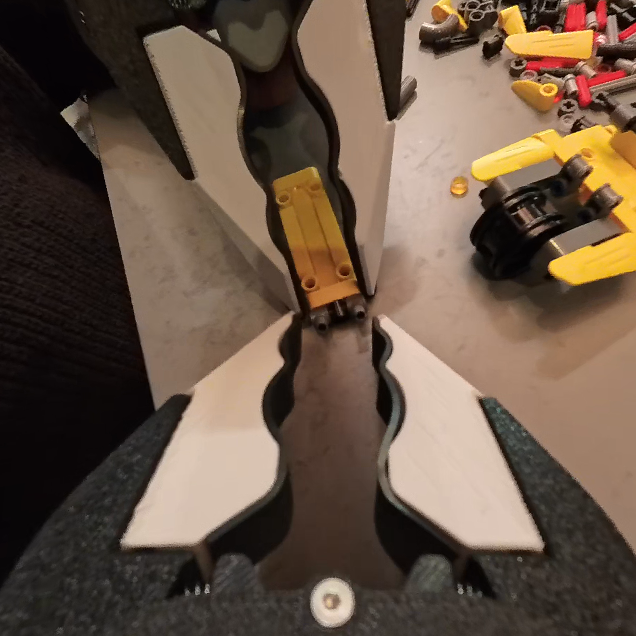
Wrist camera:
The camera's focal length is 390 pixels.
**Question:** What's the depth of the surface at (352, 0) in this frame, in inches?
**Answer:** 5.2

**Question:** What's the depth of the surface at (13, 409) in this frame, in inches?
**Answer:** 5.4

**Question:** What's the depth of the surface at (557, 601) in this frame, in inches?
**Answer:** 2.0

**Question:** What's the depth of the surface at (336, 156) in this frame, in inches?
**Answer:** 5.7

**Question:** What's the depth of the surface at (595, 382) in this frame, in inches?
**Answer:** 5.4

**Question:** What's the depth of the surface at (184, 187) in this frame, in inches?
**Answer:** 8.7

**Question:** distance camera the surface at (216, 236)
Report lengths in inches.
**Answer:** 8.0

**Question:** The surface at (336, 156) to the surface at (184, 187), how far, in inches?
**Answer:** 4.3

